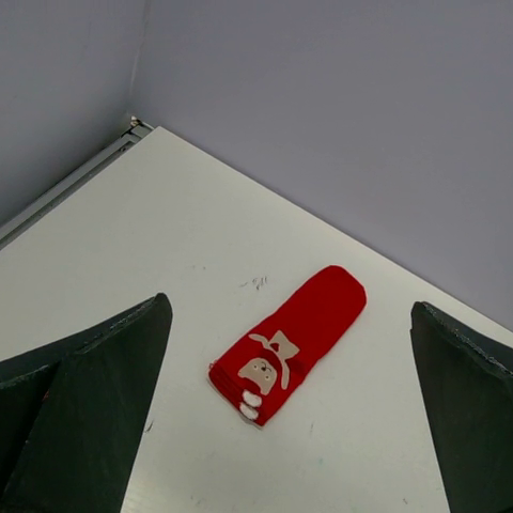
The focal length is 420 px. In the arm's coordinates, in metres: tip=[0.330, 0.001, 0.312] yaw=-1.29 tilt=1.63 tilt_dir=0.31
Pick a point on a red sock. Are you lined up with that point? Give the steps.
Red sock: pixel (292, 342)
Spot straight below the gripper: (143, 499)
Gap right in the picture ≈ 0.122 m
Gap up in the picture ≈ 0.176 m
Picture right, in the arm's axes = (cos(yaw), sin(yaw)) = (cos(-1.29), sin(-1.29)) = (0.277, -0.961)
Picture up, in the arm's axes = (-sin(yaw), cos(yaw)) = (0.961, 0.277)
Move = gap right · picture right + gap up · picture up = 0.122 · (0.277, -0.961) + 0.176 · (0.961, 0.277) = (0.203, -0.068) m
Target = tip + move = (0.330, 0.001) + (0.203, -0.068) = (0.533, -0.067) m
Length of the move = √(0.203² + (-0.068)²) = 0.214 m
Lined up (within 0.02 m)? 0.214 ≥ 0.02, so no
